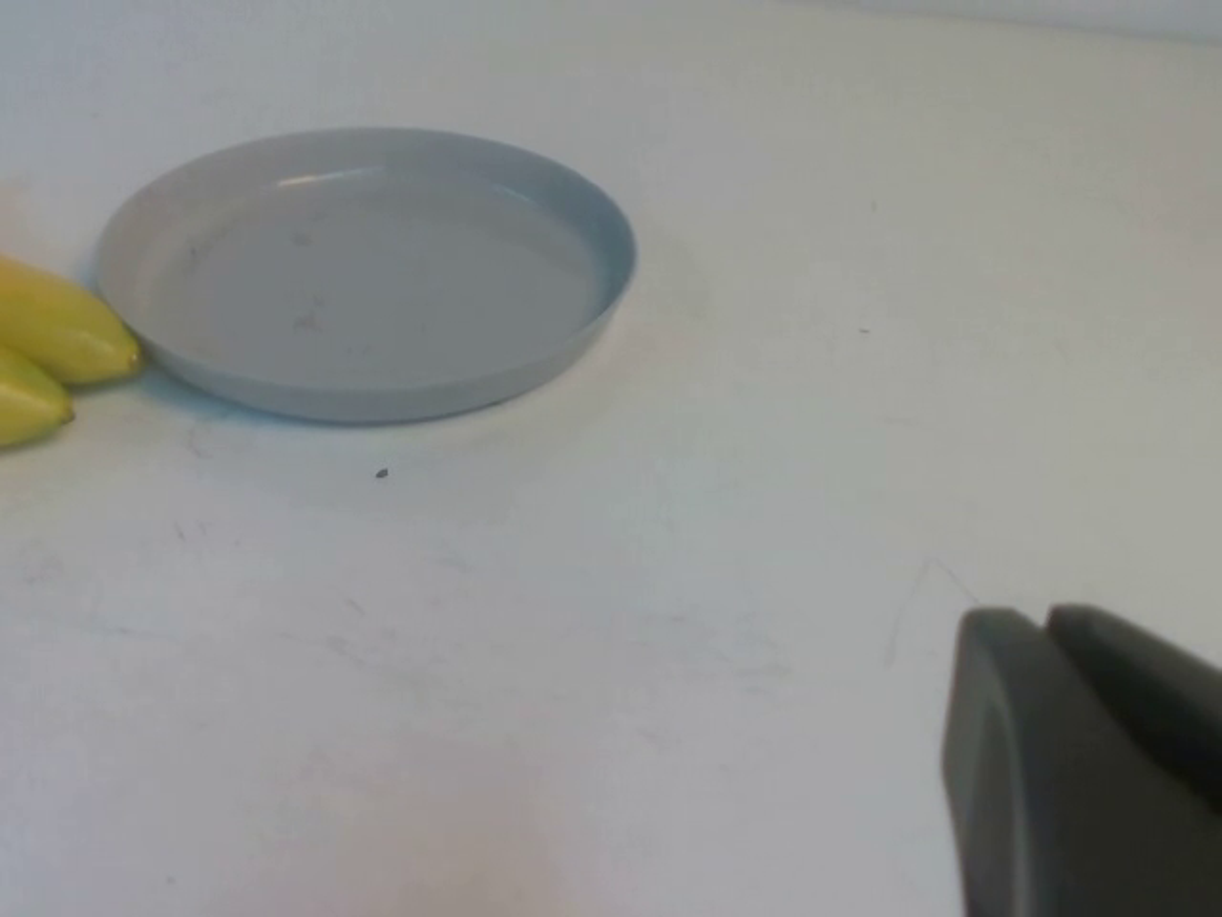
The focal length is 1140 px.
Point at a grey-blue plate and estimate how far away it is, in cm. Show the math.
Pixel: (365, 268)
Endpoints: (92, 277), (632, 277)
Apparent size = 632 − 92 = 540 px
True size ≈ 19.7 cm
Distance = focal length × true size ÷ apparent size = 1140 × 19.7 ÷ 540 = 41.6 cm
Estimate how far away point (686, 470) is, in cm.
38.0
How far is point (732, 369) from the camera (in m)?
0.426
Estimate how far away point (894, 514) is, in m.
0.371
